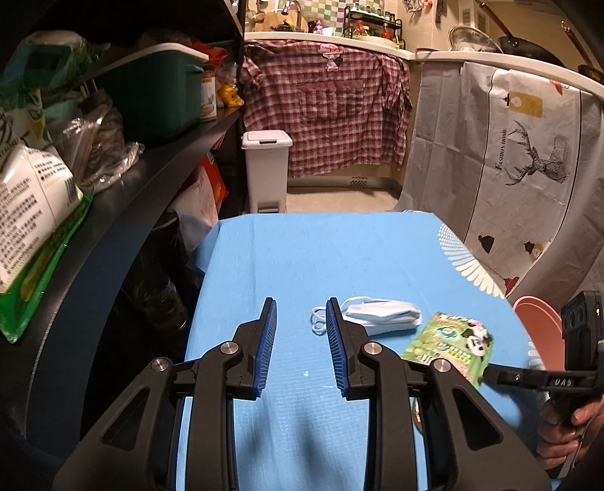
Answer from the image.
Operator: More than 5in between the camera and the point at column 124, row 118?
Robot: Yes
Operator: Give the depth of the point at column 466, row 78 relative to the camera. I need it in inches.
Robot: 19.3in
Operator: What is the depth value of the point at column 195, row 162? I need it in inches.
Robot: 12.4in
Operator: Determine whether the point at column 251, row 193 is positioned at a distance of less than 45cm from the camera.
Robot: No
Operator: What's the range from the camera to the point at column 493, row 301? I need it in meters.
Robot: 0.270m
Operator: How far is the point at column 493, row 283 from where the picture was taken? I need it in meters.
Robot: 0.299m
